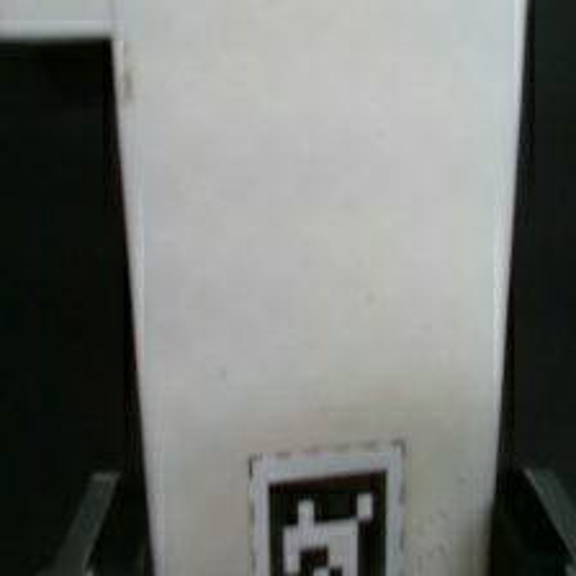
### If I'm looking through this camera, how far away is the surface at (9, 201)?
roughly 21.4 cm

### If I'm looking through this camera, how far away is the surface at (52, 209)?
roughly 21.5 cm

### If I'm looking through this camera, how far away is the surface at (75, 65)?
roughly 20.4 cm

